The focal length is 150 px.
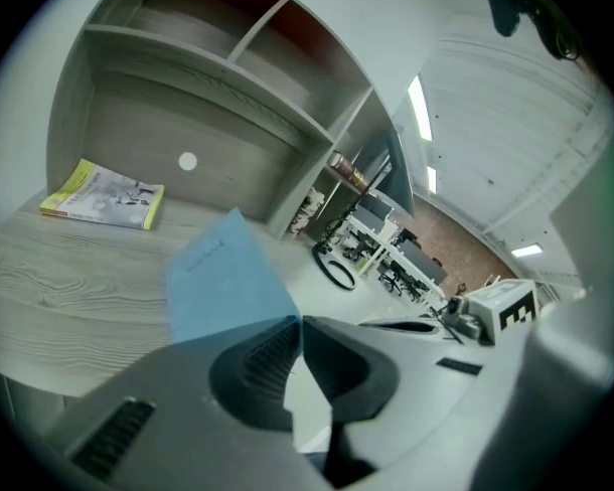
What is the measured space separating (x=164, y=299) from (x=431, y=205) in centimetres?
542.0

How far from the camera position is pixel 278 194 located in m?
0.505

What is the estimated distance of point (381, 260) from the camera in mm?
3336

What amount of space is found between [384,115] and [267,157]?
41.3cm

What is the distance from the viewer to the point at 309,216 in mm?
538

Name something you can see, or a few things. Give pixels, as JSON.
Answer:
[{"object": "blue cover", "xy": [222, 278]}]

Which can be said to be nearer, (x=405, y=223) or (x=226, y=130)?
(x=226, y=130)

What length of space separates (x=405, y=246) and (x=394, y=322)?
7.671 feet

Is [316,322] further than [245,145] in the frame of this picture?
No

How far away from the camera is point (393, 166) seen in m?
0.391

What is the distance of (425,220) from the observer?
3.826 meters

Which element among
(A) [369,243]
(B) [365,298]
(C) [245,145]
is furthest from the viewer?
(A) [369,243]

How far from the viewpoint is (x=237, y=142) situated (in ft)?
1.121

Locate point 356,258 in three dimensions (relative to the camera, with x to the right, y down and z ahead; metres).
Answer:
(1.078, 0.274, 3.207)

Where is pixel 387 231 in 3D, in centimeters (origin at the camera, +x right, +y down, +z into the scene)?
(130.6, -21.8, 232.4)

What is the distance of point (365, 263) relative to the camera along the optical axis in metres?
2.956

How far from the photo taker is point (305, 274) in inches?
16.09

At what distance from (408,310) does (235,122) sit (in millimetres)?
3709
